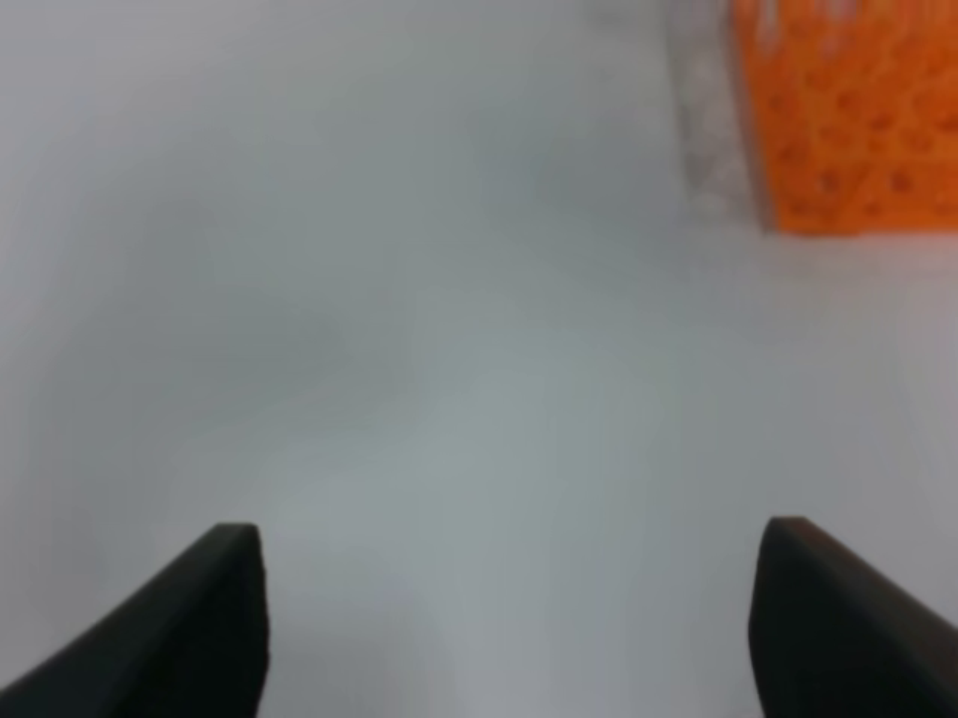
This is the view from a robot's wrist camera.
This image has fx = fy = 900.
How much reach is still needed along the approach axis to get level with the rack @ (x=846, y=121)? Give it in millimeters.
334
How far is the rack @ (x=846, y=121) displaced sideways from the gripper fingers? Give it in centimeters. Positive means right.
16.6
